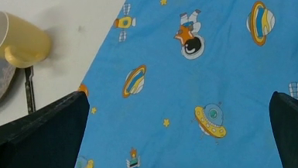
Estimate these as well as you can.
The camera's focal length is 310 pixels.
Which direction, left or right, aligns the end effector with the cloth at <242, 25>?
right

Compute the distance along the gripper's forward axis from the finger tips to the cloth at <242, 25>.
0.226 m

